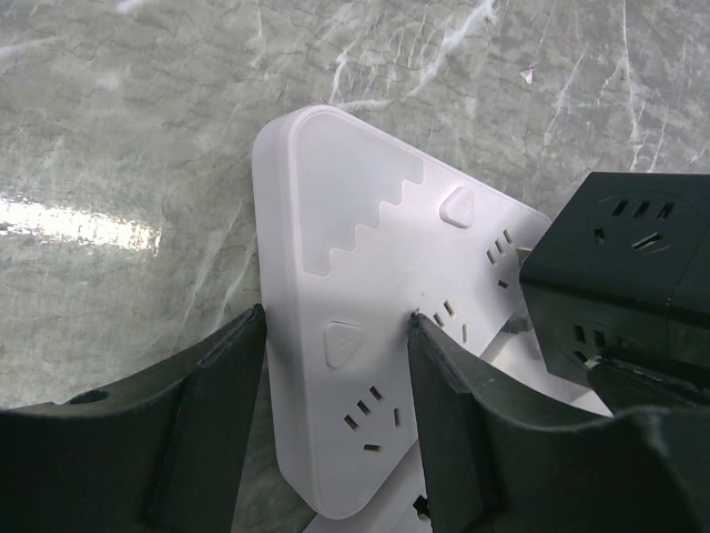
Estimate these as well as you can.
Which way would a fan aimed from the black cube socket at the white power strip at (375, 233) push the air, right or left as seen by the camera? left
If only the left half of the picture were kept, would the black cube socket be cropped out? yes
